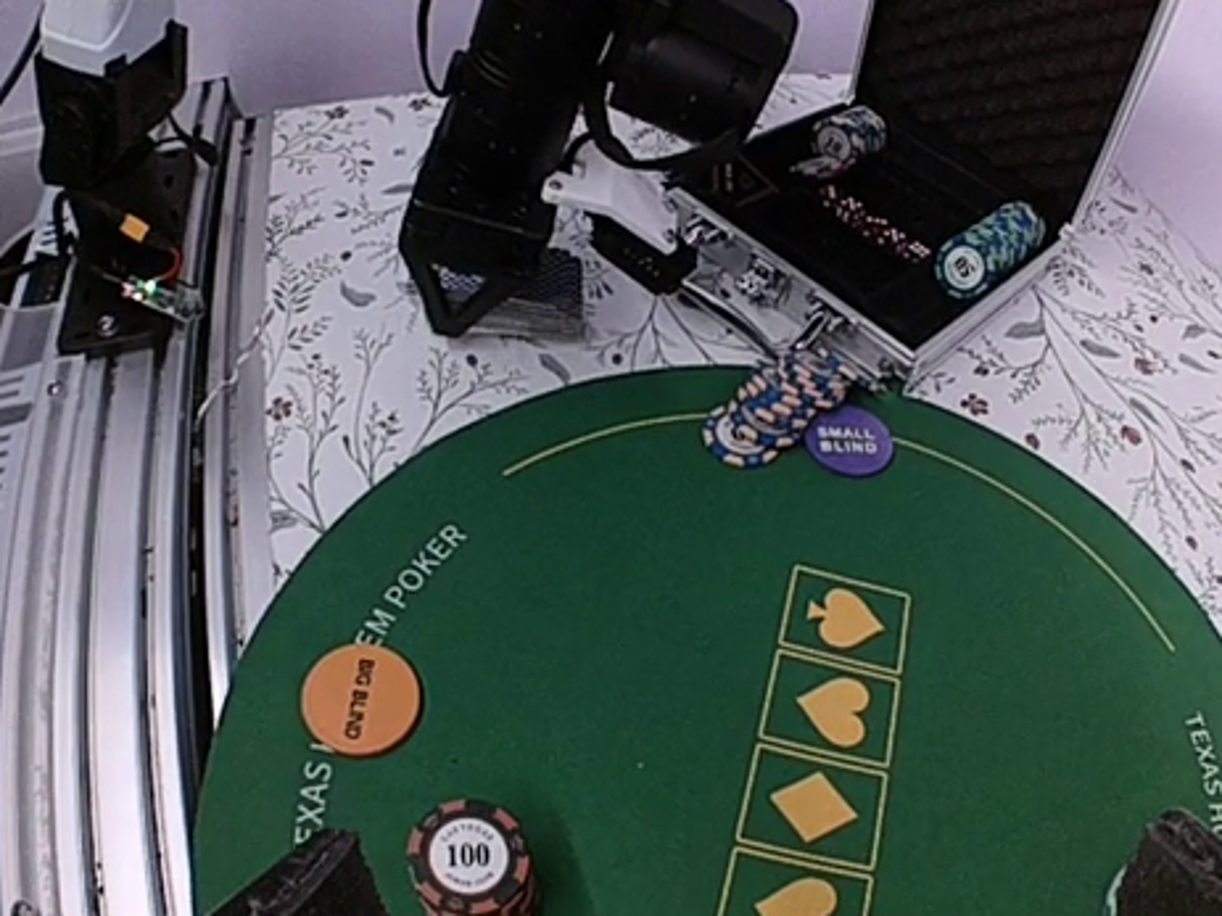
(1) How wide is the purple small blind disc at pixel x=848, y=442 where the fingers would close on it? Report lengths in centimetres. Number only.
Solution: 4.3
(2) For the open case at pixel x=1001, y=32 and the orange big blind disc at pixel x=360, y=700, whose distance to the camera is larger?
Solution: open case
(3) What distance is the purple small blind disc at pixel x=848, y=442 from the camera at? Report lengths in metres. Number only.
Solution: 0.459
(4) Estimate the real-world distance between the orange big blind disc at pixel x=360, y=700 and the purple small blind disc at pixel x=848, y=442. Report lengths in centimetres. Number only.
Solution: 26.6
